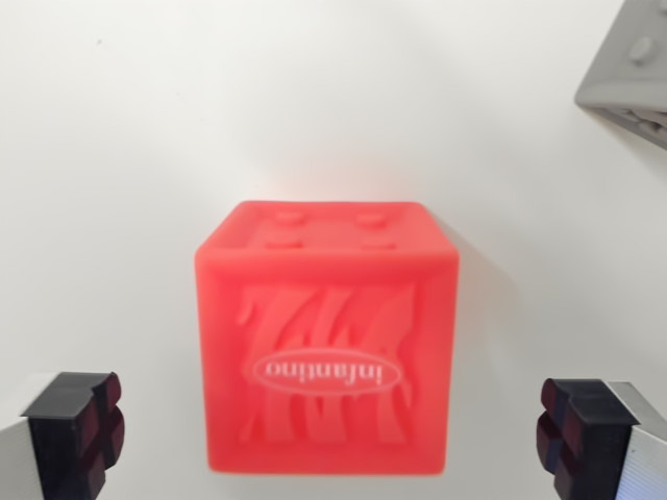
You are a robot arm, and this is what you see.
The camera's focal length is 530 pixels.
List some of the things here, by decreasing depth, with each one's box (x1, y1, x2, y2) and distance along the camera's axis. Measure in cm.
- gray toy block: [575, 0, 667, 149]; 12.8 cm
- red toy block: [196, 202, 459, 474]; 11.2 cm

